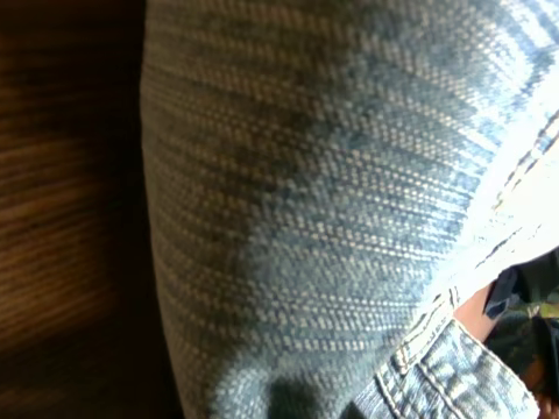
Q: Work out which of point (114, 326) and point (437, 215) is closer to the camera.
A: point (437, 215)
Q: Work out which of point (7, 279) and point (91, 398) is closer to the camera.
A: point (7, 279)
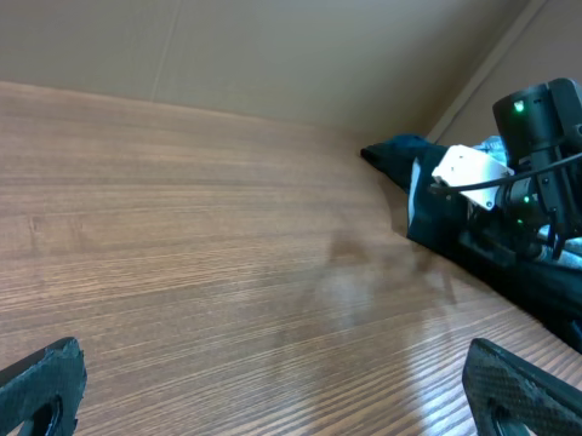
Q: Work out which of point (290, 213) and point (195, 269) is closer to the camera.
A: point (195, 269)
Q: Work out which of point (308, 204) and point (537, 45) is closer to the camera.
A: point (308, 204)
